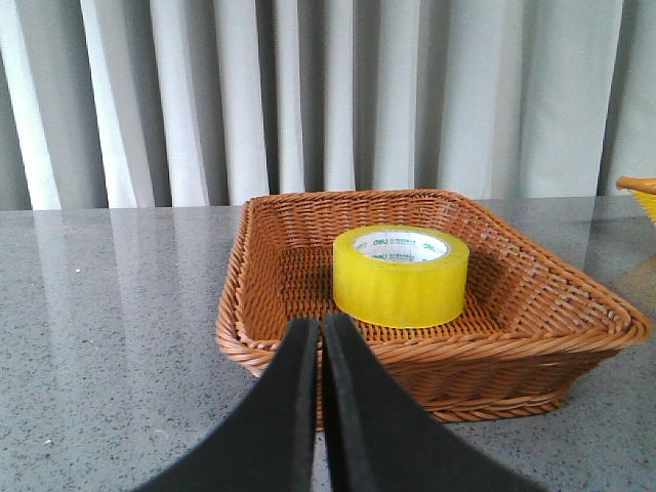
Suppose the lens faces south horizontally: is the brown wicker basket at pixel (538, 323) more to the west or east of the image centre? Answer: West
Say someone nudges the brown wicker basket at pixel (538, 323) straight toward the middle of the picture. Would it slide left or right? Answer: Left
